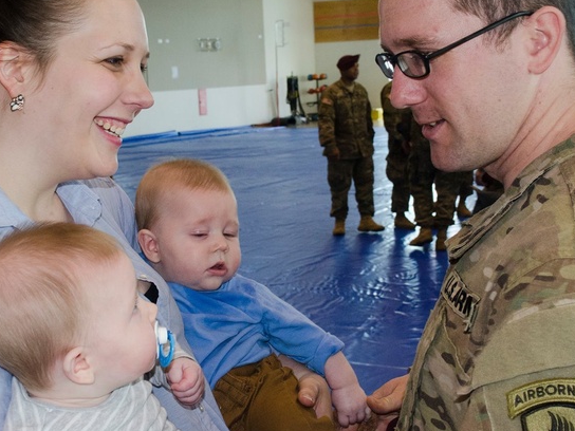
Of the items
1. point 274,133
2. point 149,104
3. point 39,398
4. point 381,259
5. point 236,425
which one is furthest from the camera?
point 274,133

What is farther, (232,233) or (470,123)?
(232,233)

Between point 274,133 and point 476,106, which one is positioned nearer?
point 476,106

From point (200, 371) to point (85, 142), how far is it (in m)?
0.50

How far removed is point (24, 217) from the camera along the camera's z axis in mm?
1495

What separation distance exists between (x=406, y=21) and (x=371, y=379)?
3.42 m

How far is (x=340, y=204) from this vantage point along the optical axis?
342 inches

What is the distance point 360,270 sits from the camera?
277 inches

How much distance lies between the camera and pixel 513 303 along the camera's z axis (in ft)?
3.77

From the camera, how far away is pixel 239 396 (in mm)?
2116

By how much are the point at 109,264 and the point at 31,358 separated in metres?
0.19

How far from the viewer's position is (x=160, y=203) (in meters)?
2.24

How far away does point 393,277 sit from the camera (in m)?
6.79

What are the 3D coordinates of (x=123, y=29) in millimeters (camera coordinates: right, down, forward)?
(-313, -355, 1566)

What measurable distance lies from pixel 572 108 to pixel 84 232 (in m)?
0.85

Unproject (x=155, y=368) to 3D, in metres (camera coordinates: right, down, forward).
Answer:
(-0.26, 0.30, 1.58)

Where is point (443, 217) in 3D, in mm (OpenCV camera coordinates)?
(1487, 17, 7935)

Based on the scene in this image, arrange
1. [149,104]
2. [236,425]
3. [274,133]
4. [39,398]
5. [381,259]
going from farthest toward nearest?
[274,133]
[381,259]
[236,425]
[149,104]
[39,398]

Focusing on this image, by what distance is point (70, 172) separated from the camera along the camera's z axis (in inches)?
62.8

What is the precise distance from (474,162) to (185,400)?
70 cm

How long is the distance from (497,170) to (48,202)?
89 cm

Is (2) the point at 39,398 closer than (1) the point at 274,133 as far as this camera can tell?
Yes

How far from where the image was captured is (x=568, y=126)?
140cm
